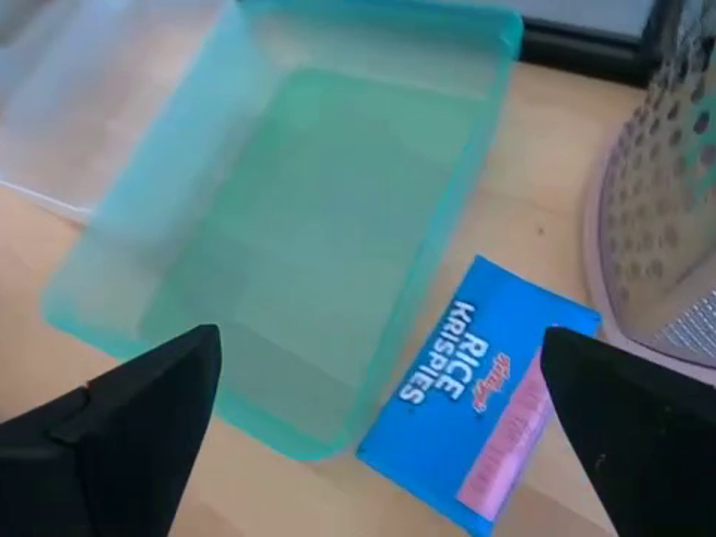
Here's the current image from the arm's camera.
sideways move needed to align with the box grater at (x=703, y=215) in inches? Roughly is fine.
right 5
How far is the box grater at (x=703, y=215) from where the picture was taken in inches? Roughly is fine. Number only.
7
